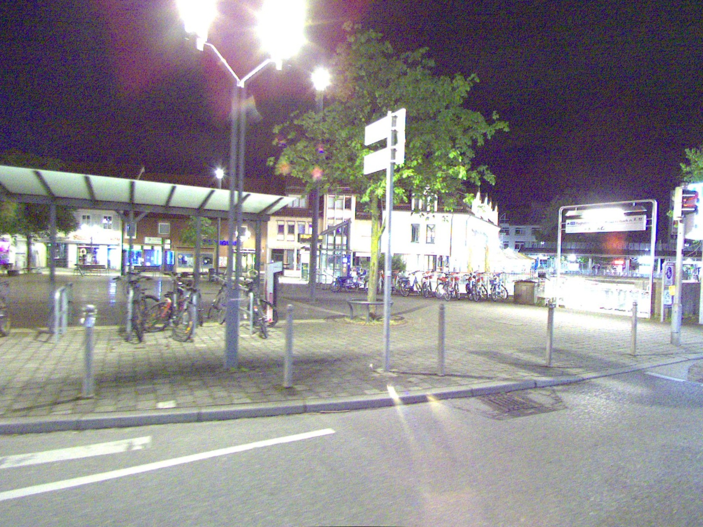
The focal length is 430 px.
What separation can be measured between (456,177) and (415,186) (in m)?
1.10

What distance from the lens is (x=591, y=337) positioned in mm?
8807

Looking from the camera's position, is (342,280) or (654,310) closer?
(654,310)

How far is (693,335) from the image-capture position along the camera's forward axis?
30.9 ft

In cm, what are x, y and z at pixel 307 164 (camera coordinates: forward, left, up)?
(960, 97, 210)

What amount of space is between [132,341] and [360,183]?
5892mm

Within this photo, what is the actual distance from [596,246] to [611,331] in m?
71.6

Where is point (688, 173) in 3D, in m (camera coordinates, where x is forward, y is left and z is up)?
(14.63, -11.55, 2.98)

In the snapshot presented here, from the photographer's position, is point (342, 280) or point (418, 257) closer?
point (342, 280)

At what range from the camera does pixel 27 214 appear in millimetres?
34376

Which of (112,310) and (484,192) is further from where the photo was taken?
(484,192)

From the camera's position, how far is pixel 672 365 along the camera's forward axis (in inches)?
259

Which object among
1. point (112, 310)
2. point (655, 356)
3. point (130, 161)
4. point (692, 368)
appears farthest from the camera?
point (130, 161)

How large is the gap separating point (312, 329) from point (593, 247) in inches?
2942

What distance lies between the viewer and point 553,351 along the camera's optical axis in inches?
285

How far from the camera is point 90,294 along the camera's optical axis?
15.1 m

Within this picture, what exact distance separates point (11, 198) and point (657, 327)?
44.9ft

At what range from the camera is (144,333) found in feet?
25.3

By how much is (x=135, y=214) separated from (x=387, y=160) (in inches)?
204

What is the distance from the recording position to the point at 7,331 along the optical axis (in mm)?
7455

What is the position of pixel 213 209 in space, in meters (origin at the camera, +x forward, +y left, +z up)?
(8.86, 2.81, 1.05)

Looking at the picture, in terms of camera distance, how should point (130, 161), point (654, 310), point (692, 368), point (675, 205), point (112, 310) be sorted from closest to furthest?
point (692, 368), point (675, 205), point (112, 310), point (654, 310), point (130, 161)

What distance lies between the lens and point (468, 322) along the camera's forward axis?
10.5 metres
